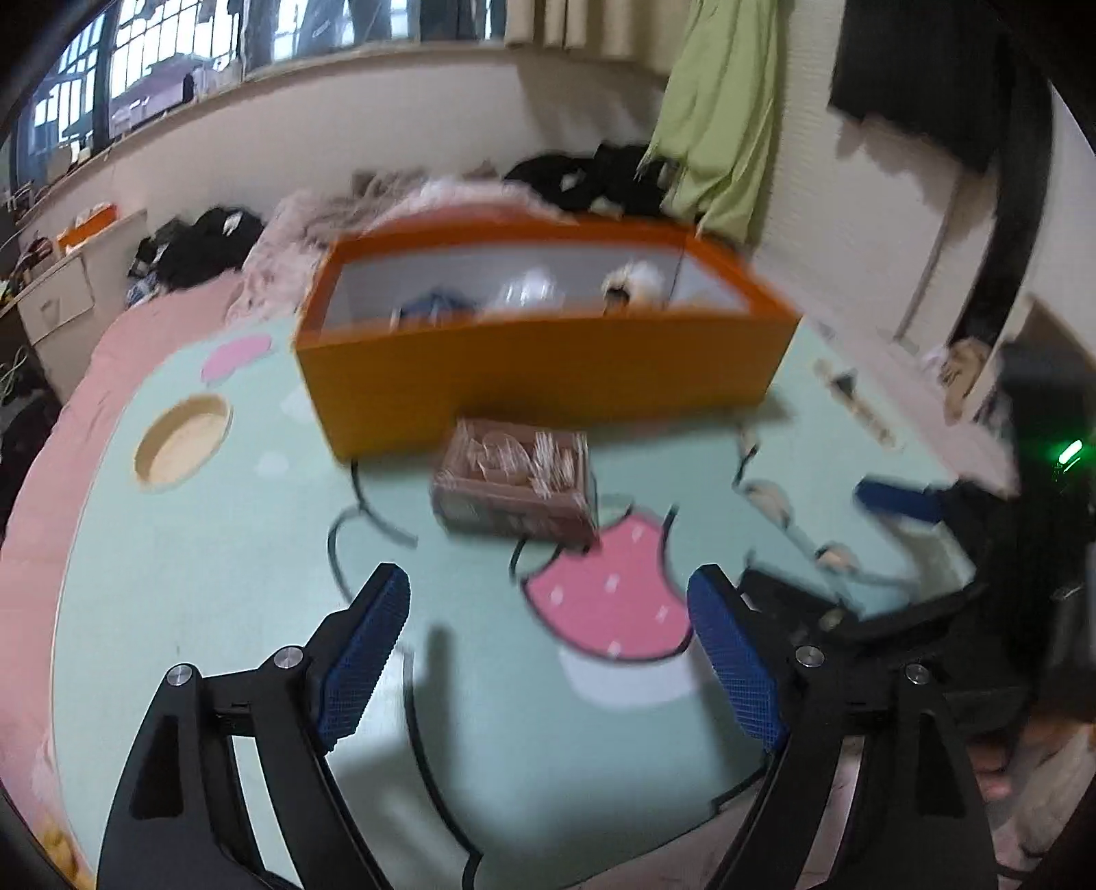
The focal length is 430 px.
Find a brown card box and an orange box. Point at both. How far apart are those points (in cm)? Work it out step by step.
Brown card box: at (515, 480), depth ~ 15.7 cm
Orange box: at (385, 391), depth ~ 15.4 cm
Difference in the image plane ~ 6.0 cm
Depth difference = 15.7 - 15.4 = 0.3 cm
Total distance = sqrt(difference in the image plane**2 + depth difference**2) = sqrt(6.0**2 + 0.3**2) = 6.0 cm
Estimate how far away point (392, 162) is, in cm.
99.9
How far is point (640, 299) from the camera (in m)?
0.217
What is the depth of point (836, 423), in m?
0.243
